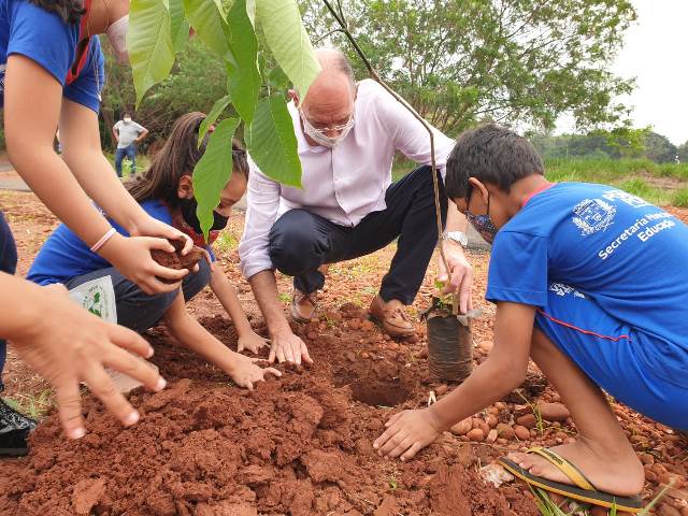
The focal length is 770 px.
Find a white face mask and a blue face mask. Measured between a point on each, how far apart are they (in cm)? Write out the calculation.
White face mask: pixel (324, 137), depth: about 202.7 cm
Blue face mask: pixel (483, 223), depth: about 173.1 cm
Difference across the image: about 43.7 cm
Depth difference = 202.7 - 173.1 = 29.6 cm
Total distance = sqrt(difference across the image^2 + depth difference^2) = sqrt(43.7^2 + 29.6^2) = 52.8 cm
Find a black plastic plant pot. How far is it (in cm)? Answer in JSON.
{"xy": [449, 348], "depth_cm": 179.2}
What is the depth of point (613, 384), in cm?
143.3
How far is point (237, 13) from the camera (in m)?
0.93
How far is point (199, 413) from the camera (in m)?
1.50
